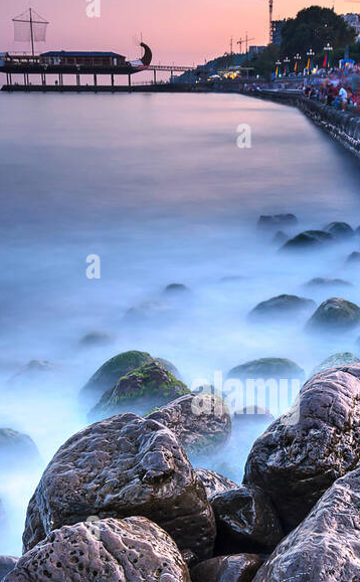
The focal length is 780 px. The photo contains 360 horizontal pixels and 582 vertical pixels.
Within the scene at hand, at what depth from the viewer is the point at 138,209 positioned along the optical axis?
23.3 m

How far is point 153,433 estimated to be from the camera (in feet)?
12.3

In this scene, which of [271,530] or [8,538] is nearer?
[271,530]

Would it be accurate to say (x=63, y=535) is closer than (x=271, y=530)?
Yes

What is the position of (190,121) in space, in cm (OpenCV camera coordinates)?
(93, -1245, 6217)

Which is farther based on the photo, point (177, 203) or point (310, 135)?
point (310, 135)

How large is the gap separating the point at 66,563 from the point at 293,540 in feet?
2.86

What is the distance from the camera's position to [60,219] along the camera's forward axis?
21474 mm

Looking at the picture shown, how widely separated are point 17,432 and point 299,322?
4613mm

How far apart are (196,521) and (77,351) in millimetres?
7220

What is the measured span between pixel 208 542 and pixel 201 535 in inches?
2.5

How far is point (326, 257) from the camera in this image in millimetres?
14666

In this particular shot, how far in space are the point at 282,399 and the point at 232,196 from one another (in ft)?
58.4

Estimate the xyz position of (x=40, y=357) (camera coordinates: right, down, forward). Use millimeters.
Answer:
(-1828, 890, 10419)

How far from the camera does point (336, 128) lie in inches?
1450

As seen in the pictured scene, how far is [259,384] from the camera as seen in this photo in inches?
288

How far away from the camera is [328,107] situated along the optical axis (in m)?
43.2

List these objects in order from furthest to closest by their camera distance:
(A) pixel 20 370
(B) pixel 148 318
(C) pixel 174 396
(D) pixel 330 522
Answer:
(B) pixel 148 318, (A) pixel 20 370, (C) pixel 174 396, (D) pixel 330 522

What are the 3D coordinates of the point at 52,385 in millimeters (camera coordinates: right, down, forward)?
(-1419, 1062, 8767)

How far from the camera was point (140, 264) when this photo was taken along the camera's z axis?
53.3 feet

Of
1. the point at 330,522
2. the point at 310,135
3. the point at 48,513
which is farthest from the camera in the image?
the point at 310,135

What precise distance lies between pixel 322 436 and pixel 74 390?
17.2ft

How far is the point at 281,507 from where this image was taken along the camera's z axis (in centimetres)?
384
